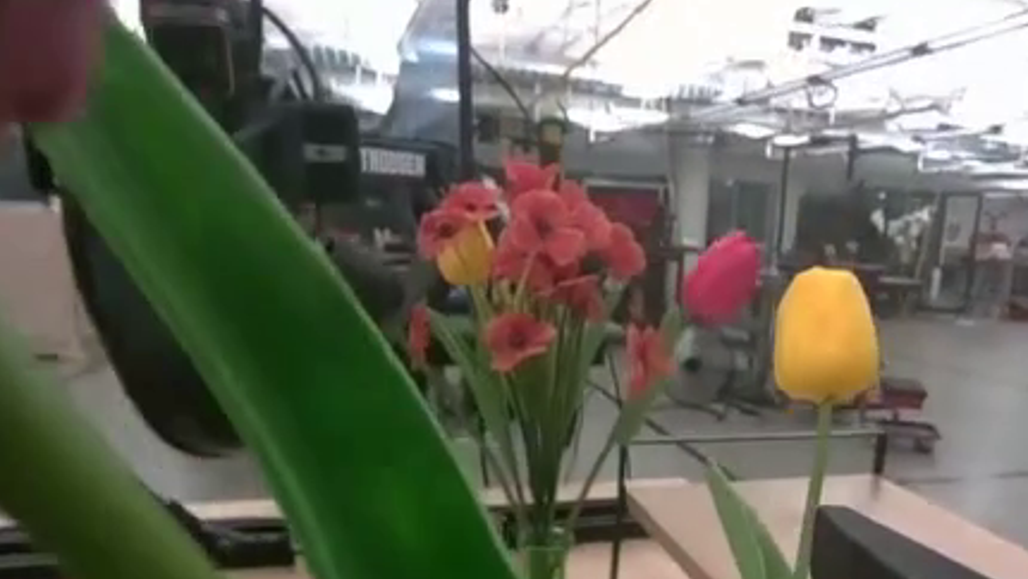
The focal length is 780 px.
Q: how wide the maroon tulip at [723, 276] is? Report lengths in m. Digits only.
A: 0.048
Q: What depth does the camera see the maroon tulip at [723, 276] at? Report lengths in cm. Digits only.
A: 39.4
